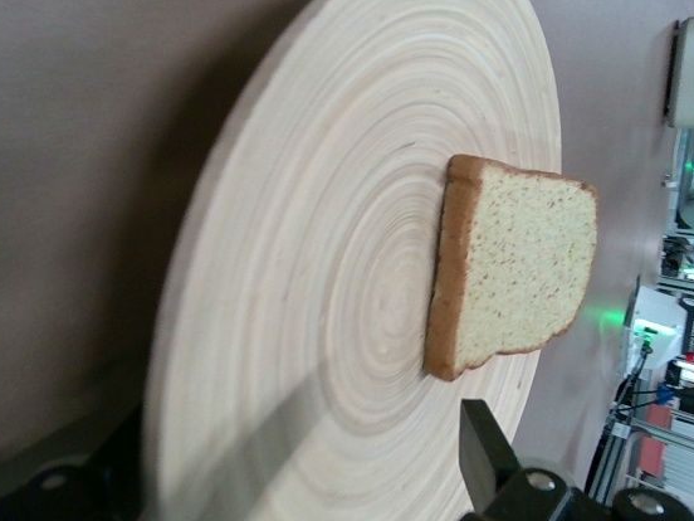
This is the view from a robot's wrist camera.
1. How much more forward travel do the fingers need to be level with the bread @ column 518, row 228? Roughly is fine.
0.10 metres
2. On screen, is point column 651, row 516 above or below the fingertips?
below
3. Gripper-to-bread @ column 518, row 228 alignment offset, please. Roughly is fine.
right 0.10 metres and up 0.05 metres
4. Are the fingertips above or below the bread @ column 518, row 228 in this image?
below
